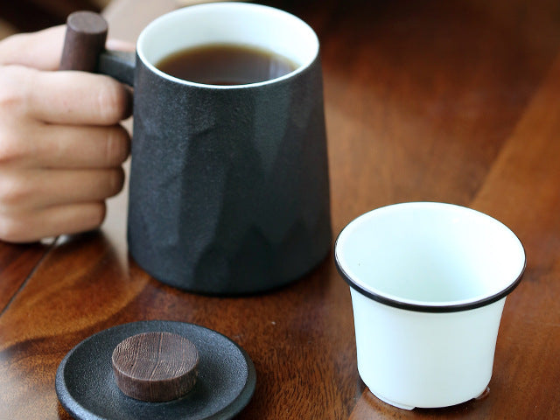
Which object lies further away from the lens, the white ceramic infuser cup or pixel x=493, y=60? Reply in plain English.
Pixel x=493, y=60 is further.
Which object lies further away from the lens, the black ceramic mug or pixel x=364, y=66? Reply in plain English.
Pixel x=364, y=66 is further.
Which object lies further away from the lens, pixel x=125, y=270 or the black ceramic lid? Reply in plain English.
Pixel x=125, y=270 is further.
